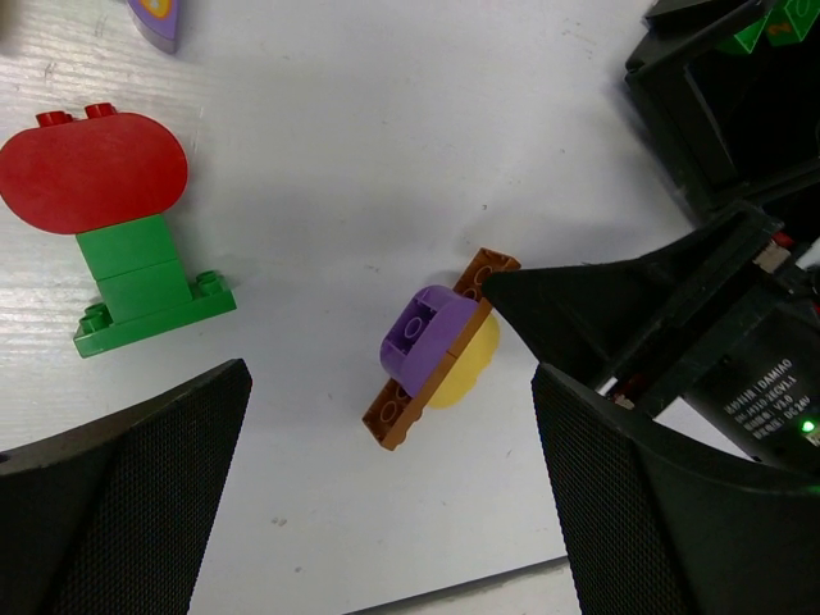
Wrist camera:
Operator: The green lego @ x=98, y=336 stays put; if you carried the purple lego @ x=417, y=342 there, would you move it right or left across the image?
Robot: Left
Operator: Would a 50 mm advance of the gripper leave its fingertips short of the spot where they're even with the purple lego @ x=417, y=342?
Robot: Yep
